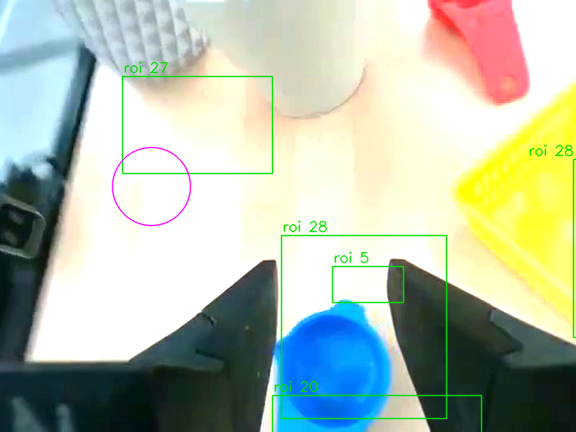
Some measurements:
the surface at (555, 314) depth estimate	9in
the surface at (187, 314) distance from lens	12in
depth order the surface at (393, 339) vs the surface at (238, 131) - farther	the surface at (238, 131)
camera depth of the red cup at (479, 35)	11in
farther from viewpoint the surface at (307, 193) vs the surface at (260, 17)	the surface at (307, 193)
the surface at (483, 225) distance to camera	8in
